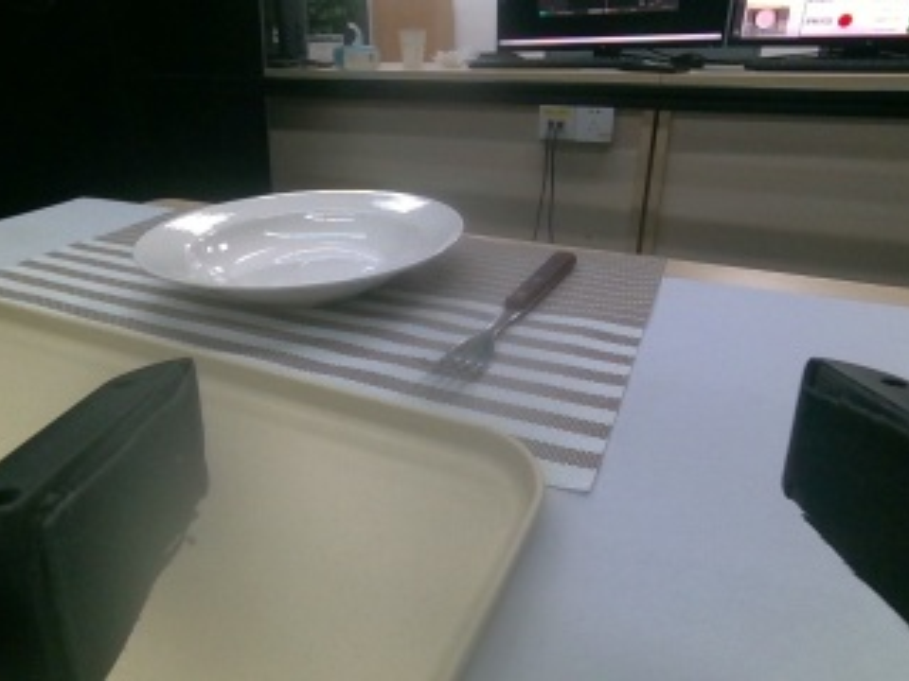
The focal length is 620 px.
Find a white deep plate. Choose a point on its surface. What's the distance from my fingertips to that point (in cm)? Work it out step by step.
Where the fingertips would meet: at (485, 375), depth: about 11.2 cm
White deep plate: at (279, 248), depth: about 45.9 cm
Ahead = object depth - fingertip depth = 45.9 - 11.2 = 34.7 cm
Right of the fingertips: about -12.5 cm
Down from the fingertips: about -7.4 cm
Distance = sqrt(ahead^2 + right^2 + down^2) = sqrt(34.7^2 + (-12.5)^2 + (-7.4)^2) = 37.6 cm
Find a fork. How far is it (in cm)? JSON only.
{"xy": [464, 361], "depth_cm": 31.2}
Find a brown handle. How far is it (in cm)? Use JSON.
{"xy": [555, 268], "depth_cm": 40.6}
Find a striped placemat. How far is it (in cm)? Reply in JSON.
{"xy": [367, 341], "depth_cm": 33.4}
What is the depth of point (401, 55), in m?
1.525
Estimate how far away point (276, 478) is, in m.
0.229
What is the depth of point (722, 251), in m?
1.435
